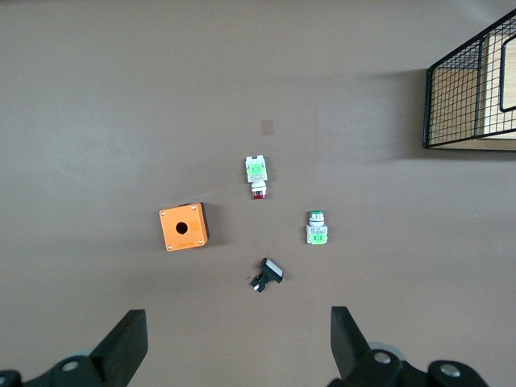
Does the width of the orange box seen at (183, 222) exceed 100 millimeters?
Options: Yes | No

No

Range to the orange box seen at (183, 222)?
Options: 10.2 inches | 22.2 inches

22.2 inches

